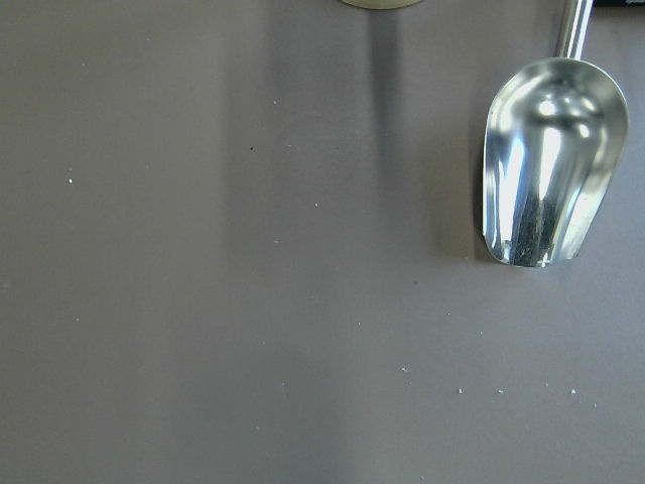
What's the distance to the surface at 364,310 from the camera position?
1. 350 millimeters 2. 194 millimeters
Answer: 1
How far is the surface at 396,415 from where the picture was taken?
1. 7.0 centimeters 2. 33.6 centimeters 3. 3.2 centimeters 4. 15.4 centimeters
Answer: 2
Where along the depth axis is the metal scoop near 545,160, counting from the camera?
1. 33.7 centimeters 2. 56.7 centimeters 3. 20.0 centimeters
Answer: 1
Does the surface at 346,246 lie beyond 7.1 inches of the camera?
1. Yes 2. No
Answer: 1
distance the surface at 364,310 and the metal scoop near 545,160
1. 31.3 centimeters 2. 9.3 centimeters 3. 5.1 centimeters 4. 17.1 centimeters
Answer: 4
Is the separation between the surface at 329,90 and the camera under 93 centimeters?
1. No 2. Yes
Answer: 2
